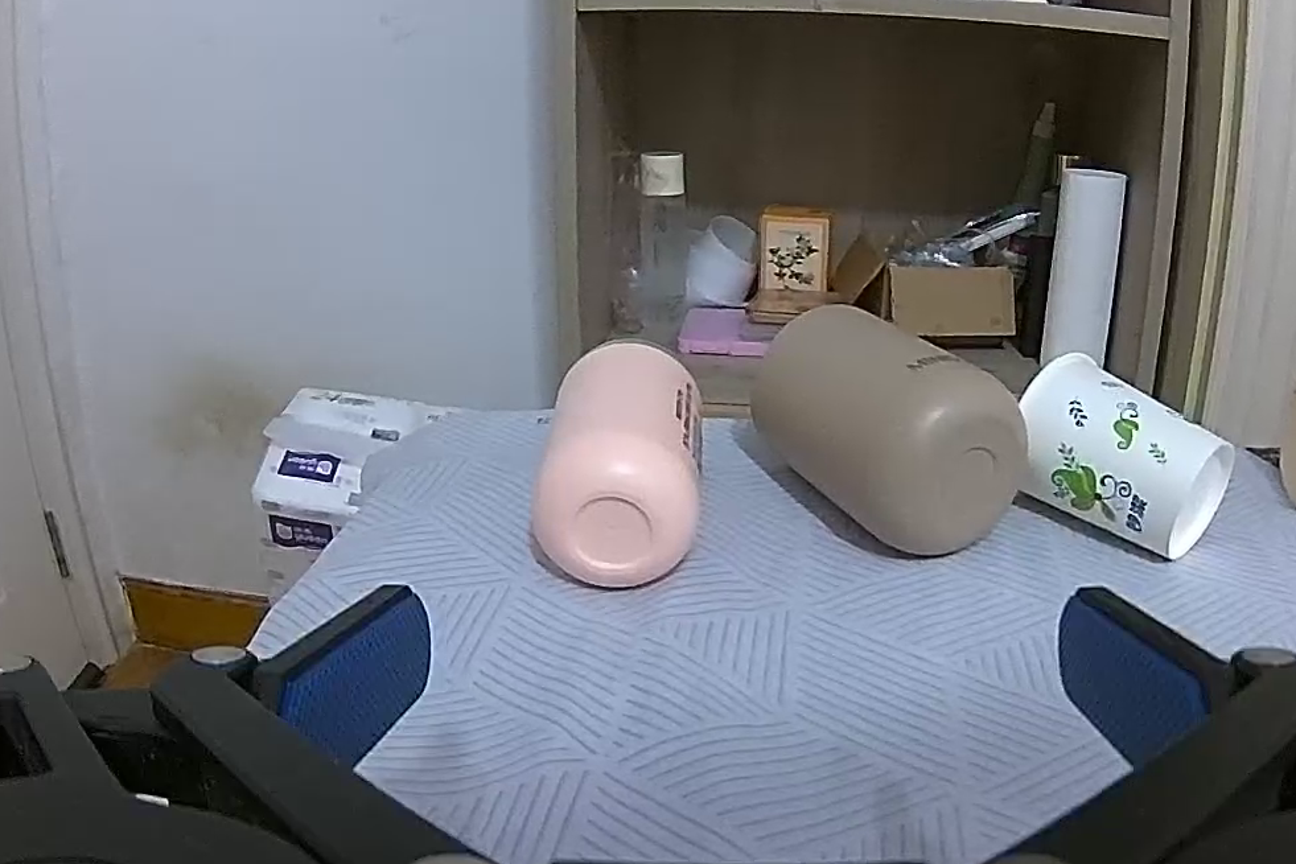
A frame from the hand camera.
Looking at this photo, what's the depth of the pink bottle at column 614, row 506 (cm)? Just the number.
32.5
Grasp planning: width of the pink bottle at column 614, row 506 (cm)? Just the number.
5.4
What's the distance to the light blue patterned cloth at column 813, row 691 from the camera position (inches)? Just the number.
11.4
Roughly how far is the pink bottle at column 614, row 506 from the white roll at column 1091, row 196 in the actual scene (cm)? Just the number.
59.8
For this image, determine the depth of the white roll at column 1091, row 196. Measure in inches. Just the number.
30.7
